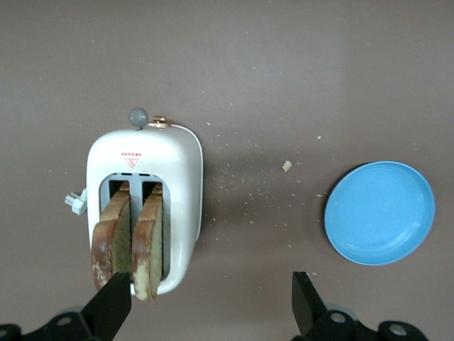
For the fingertips to be even with the bread slice @ (147, 234), the arm must advance 11.6 cm.
Lining my fingers up with the bread slice @ (147, 234) takes a sideways move of 7.4 cm left.
